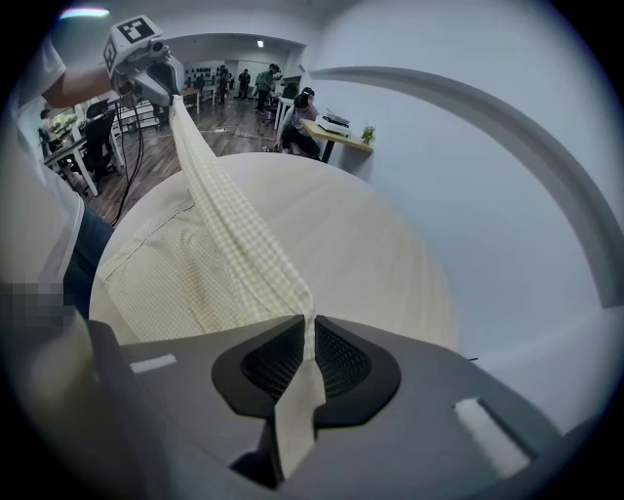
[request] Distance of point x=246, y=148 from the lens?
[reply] Roughly 74.2 in.
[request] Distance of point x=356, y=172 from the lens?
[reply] Roughly 55.9 in.
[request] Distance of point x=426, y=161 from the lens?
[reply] Roughly 29.3 in.
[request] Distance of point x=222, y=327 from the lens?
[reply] Roughly 6.5 in.
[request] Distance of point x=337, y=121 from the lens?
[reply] Roughly 42.3 in.
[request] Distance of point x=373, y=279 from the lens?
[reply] Roughly 11.8 in.
